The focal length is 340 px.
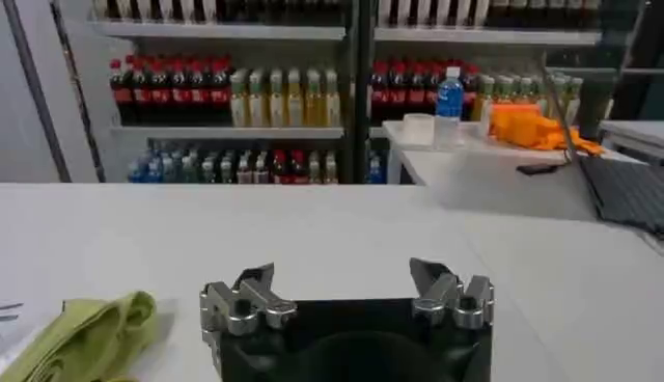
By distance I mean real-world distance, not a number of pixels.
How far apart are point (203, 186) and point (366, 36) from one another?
777 mm

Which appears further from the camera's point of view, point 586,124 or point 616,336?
point 586,124

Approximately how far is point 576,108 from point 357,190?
1.25 meters

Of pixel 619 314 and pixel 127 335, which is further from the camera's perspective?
pixel 619 314

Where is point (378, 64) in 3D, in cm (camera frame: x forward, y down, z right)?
(130.8, -50.5, 16.1)

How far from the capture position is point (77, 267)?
41.9 centimetres

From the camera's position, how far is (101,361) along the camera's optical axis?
27.0 centimetres

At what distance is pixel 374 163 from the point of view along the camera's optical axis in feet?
4.72

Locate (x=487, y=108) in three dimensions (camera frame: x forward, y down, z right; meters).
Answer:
(1.069, -0.278, 0.473)

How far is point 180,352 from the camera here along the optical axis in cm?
30.9

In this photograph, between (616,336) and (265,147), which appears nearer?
(616,336)

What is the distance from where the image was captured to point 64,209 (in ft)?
1.83

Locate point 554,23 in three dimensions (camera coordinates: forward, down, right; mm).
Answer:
(1310, -670, 843)

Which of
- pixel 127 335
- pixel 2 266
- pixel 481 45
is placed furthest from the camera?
pixel 481 45

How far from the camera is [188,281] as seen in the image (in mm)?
400

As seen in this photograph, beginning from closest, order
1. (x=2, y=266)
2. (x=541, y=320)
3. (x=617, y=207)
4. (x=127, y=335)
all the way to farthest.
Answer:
(x=127, y=335) → (x=541, y=320) → (x=2, y=266) → (x=617, y=207)

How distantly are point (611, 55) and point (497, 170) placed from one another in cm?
96.5

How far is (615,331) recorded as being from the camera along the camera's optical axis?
34.2cm

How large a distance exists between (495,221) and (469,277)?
0.18 meters

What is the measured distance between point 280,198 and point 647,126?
143.4cm

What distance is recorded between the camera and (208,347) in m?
0.32

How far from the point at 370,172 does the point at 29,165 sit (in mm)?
1996

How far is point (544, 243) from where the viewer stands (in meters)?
0.49
